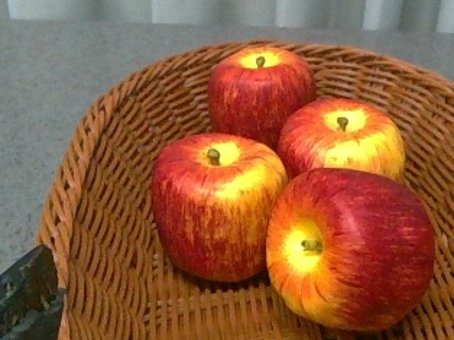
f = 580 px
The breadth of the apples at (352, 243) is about 0.070 meters.
